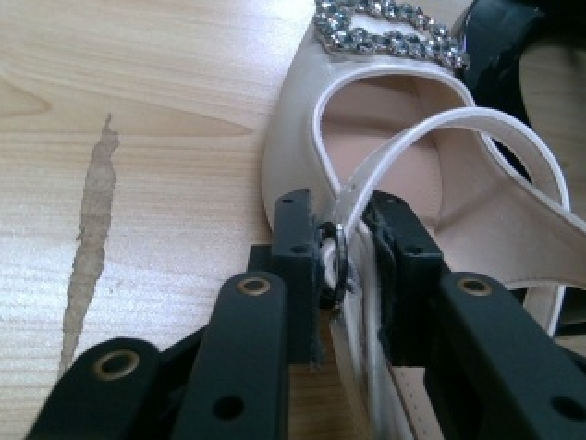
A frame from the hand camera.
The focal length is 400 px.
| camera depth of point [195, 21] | 175 millimetres. |
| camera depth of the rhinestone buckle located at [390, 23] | 150 millimetres. |
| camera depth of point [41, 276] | 118 millimetres. |
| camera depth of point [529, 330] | 61 millimetres. |
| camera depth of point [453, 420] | 68 millimetres. |
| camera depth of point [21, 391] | 106 millimetres. |
